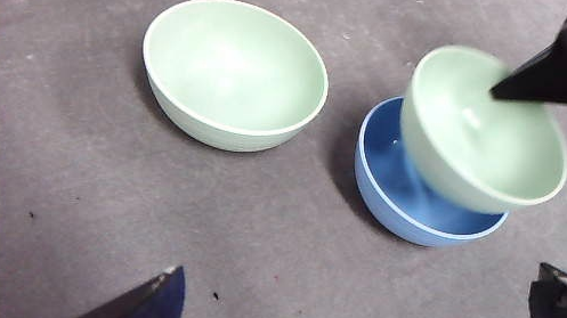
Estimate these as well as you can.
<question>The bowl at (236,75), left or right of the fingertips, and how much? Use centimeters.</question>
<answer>Close to 10.7 centimeters left.</answer>
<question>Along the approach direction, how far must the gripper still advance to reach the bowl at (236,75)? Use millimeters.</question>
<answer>About 334 millimeters.</answer>
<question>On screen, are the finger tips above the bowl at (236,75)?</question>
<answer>No.</answer>
